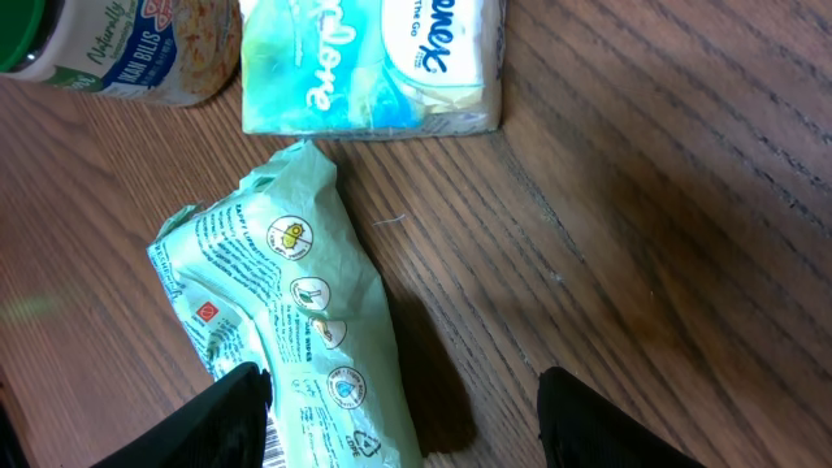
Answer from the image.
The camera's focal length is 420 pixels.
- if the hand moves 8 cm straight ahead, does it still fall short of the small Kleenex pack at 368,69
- No.
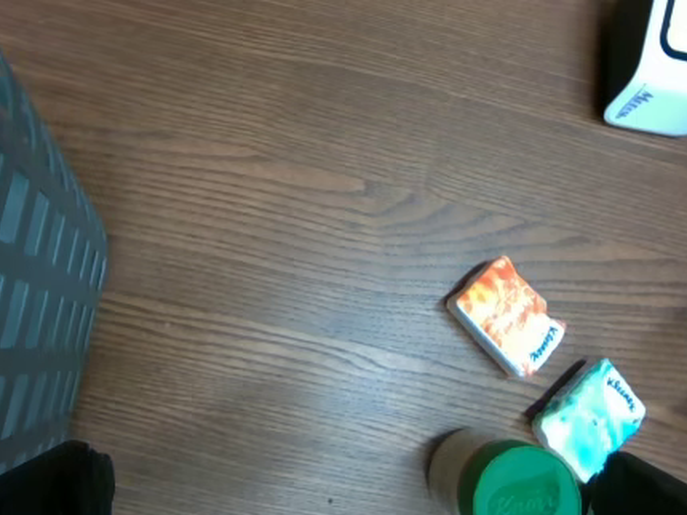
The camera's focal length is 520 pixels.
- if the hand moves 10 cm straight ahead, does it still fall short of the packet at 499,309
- Yes.
